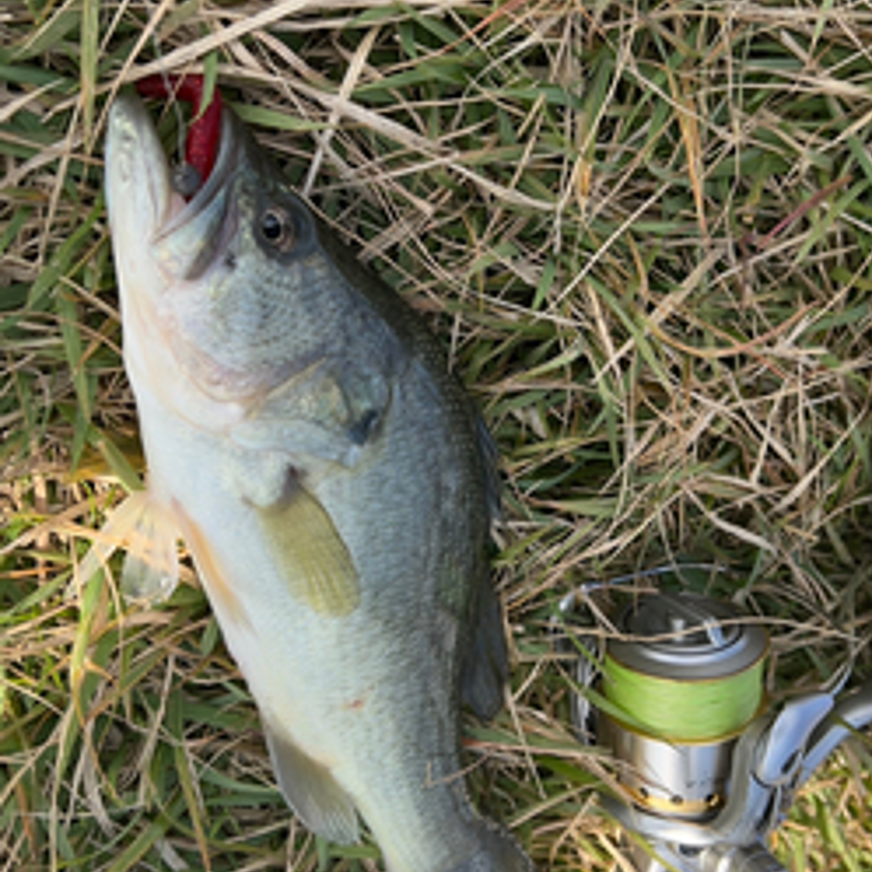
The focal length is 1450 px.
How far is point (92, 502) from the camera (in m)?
0.398
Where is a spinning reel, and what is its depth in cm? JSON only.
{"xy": [723, 807], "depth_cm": 41.7}
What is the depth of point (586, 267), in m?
0.398
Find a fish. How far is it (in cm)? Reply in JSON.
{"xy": [327, 527], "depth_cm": 36.5}
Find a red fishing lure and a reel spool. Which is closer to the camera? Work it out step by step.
Red fishing lure: pixel (201, 124), depth ≈ 34.7 cm
Reel spool: pixel (681, 702), depth ≈ 40.6 cm
Depths: 34.7 < 40.6
Closer: red fishing lure
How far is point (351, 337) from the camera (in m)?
0.359
